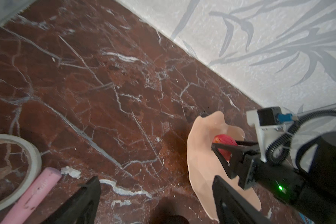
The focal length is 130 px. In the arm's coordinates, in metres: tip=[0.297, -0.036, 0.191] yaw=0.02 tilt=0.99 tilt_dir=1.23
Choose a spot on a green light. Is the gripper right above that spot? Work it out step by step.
Green light: at (279, 188)
Going straight down, the gripper lands at: (109, 178)
Offset right in the image ≈ 0.236 m
Offset up in the image ≈ -0.016 m
Image right, in the arm's axes = (cos(yaw), sin(yaw)) = (cos(0.02), sin(0.02)) = (1.000, 0.020)
Image up, in the arm's axes = (-sin(yaw), cos(yaw)) = (-0.020, 1.000)
Move = offset right * image right + offset up * image up = 0.236 * (1.000, 0.020) + (-0.016) * (-0.020, 1.000) = (0.236, -0.011) m
Goal = tip + move = (0.297, -0.036) + (0.236, -0.011) = (0.533, -0.047) m
Distance to move = sqrt(0.236^2 + (-0.011)^2) = 0.236 m
Lined up (within 0.02 m)? 0.236 >= 0.02, so no
